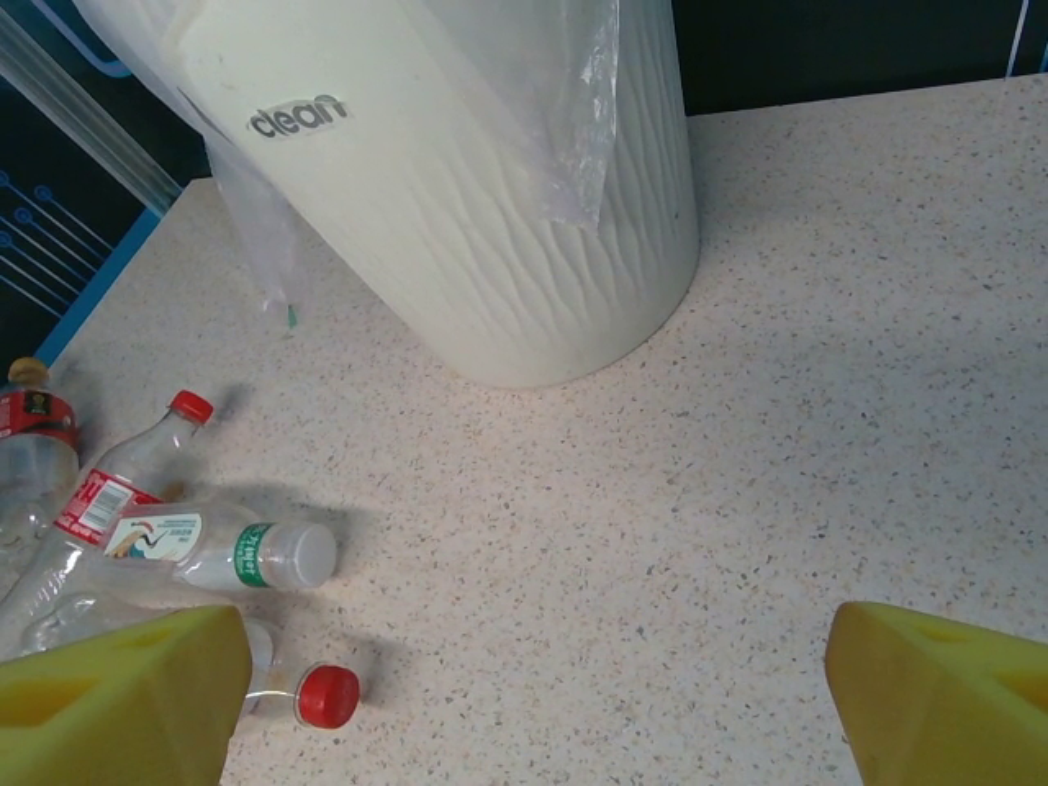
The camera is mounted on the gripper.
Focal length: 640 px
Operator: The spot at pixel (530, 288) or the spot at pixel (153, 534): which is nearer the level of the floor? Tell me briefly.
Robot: It's the spot at pixel (153, 534).
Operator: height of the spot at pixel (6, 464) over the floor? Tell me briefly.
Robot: It's 2.5 inches up.
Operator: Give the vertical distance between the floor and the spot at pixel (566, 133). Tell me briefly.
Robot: Its height is 7.3 inches.
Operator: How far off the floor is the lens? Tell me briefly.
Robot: It's 13.2 inches up.
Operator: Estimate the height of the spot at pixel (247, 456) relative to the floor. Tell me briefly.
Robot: Its height is 0.0 inches.
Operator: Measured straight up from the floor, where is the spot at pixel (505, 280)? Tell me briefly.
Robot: Its height is 4.4 inches.
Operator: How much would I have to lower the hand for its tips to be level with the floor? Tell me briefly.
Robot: The drop is 9.6 inches.
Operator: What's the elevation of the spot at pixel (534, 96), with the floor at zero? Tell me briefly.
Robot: It's 8.1 inches up.
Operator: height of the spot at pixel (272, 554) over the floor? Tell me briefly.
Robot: It's 1.8 inches up.
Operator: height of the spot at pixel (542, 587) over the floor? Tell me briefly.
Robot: Its height is 0.0 inches.
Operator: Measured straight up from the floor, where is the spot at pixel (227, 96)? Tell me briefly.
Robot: Its height is 9.6 inches.
